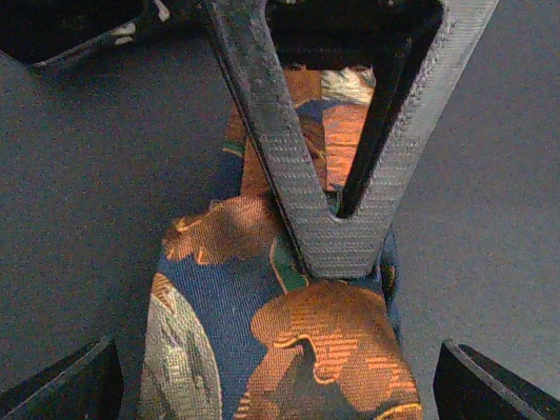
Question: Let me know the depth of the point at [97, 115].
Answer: 19.2 cm.

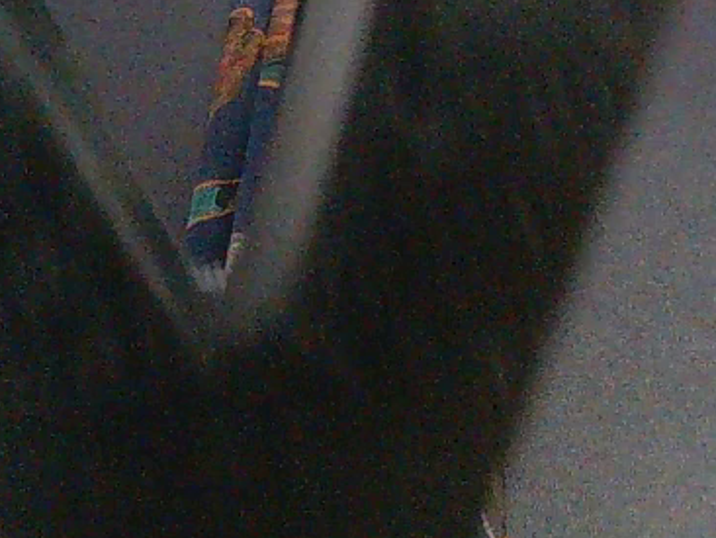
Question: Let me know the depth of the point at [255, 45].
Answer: 15.8 cm.

